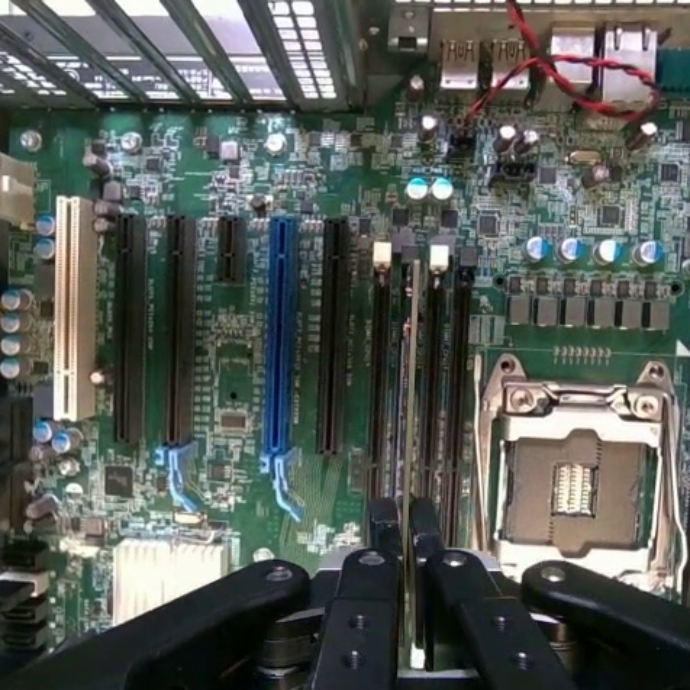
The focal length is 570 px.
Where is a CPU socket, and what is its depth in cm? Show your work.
Pixel: (574, 486)
Endpoints: (480, 467), (675, 476)
Apparent size = sqrt((675 - 480)**2 + (476 - 467)**2) = 195 px
Physical size ~ 7.5 cm
Depth = focal length * physical size / apparent size = 570 * 7.5 / 195 = 21.9 cm
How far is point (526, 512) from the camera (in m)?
0.221
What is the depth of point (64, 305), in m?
0.217
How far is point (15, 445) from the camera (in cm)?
22.2
